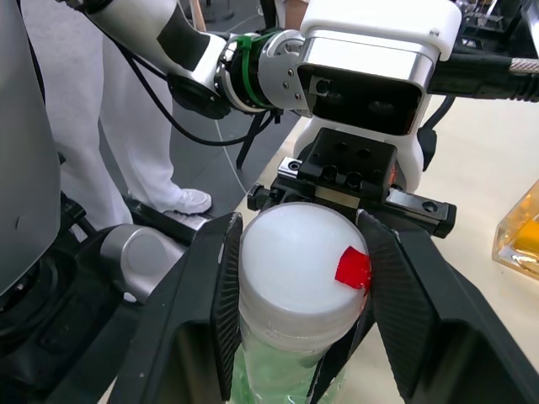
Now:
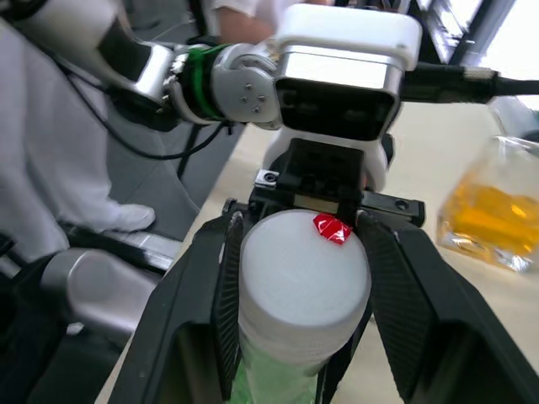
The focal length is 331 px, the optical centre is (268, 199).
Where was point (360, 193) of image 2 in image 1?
[384, 190]
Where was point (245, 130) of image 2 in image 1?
[297, 122]
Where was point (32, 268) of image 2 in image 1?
[94, 237]
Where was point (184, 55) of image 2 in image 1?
[234, 44]
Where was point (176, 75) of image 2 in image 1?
[226, 63]
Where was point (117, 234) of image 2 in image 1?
[177, 215]
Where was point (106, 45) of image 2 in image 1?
[165, 35]
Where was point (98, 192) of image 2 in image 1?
[161, 174]
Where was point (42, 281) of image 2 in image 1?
[101, 250]
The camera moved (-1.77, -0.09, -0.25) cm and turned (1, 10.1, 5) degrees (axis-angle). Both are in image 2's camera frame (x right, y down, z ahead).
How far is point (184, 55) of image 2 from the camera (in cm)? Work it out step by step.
Same point in image 1: (234, 44)
Lens distortion: small
With the camera's turn undone = (234, 44) rotated by (-1, -10.1, -5) degrees = (160, 51)
Parallax in x = 160 - 184 = -24 px
Pixels from centre = 160 - 268 = -108 px
Depth = (focal length × move right - pixels from centre × move ahead) / parallax = (331 × (-1.77) - (-108) × (-0.25)) / (-24) = (-585.87 - 27) / (-24) = -612.87 / (-24) = 25.5 cm
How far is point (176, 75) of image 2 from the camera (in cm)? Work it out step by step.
Same point in image 1: (226, 63)
Lens distortion: small
With the camera's turn undone = (226, 63) rotated by (-1, -10.1, -5) degrees = (153, 71)
Parallax in x = 153 - 176 = -23 px
Pixels from centre = 153 - 268 = -115 px
Depth = (focal length × move right - pixels from centre × move ahead) / parallax = (331 × (-1.77) - (-115) × (-0.25)) / (-23) = (-585.87 - 28.75) / (-23) = -614.62 / (-23) = 26.7 cm
